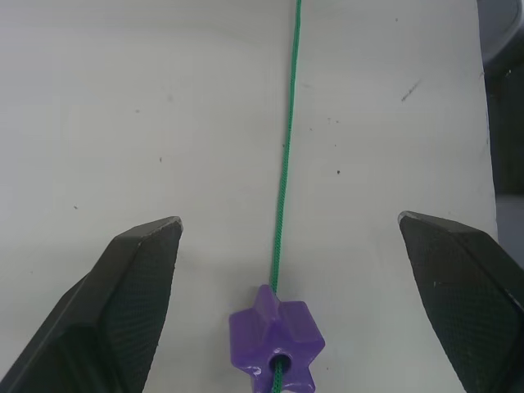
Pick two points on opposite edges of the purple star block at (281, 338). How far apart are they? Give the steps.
Actual span ≈ 3.4 cm
Edge pixels: (230, 338), (322, 338)
Span in the image = 322 - 230 = 92 px
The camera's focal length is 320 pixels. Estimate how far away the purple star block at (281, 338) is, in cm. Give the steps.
Distance = focal length * actual span / span in the image = 320 * 3.4 / 92 = 11.8 cm
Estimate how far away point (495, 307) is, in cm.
6.2
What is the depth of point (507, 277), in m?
0.06
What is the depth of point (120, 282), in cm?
6.4
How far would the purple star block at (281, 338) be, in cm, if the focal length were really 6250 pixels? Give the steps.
Distance = focal length * actual span / span in the image = 6250 * 3.4 / 92 = 231.0 cm
